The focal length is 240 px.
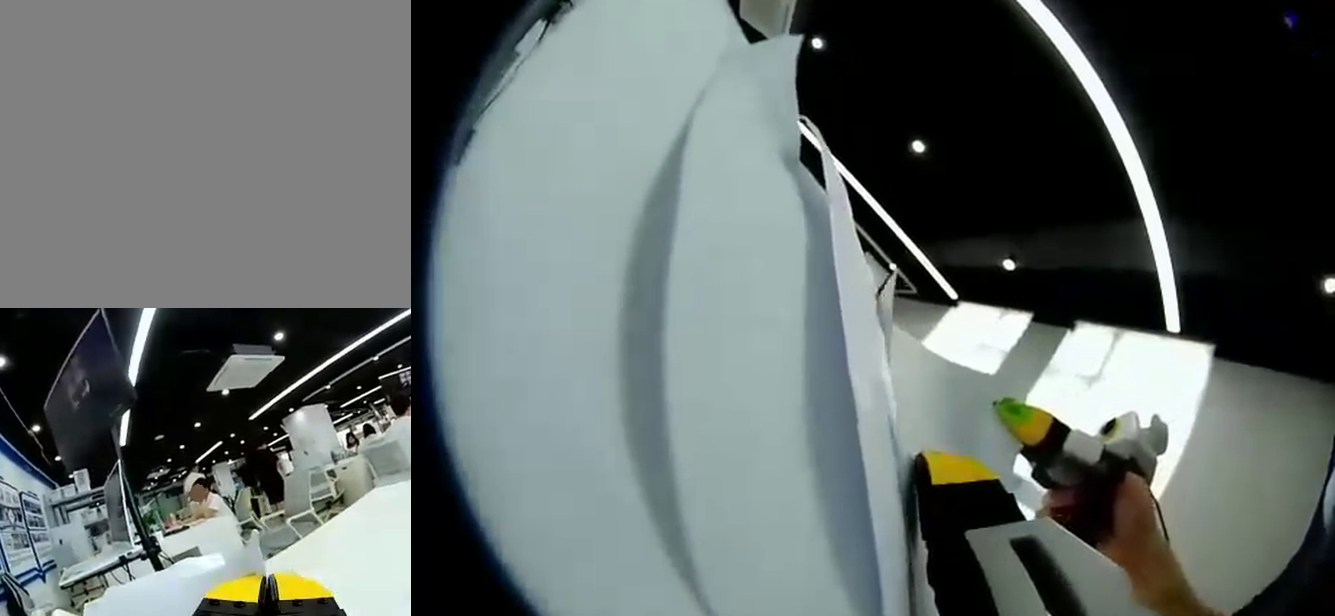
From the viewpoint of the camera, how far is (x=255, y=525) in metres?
2.612

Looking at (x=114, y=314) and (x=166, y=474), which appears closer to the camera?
(x=114, y=314)

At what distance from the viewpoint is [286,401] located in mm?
4829

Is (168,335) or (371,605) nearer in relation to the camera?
(371,605)

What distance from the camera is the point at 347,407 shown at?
4.270 m

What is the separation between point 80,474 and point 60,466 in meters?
0.732

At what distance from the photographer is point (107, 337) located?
2.019ft

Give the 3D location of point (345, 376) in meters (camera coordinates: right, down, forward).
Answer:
(2.808, -1.857, 4.179)

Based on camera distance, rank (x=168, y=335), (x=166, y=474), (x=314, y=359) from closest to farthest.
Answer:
(x=168, y=335) → (x=314, y=359) → (x=166, y=474)

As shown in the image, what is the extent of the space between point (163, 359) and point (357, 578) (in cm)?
341.5

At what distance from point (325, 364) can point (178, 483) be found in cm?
388.8

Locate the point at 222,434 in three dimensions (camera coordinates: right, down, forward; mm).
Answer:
(376, -606, 5226)

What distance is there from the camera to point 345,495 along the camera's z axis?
119.82 inches

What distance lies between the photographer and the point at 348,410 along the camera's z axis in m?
4.232

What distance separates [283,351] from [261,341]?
1.827ft

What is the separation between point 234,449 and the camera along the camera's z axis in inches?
204.98

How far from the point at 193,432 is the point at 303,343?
297.9 centimetres

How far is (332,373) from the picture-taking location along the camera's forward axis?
4.279 m

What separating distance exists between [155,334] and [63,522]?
4.634 m

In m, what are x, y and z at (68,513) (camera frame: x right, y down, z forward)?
(-3.498, 1.191, 5.263)

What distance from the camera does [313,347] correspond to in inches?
137.58

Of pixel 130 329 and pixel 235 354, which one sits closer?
pixel 130 329

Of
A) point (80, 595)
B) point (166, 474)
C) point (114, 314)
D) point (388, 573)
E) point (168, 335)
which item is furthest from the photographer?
point (166, 474)
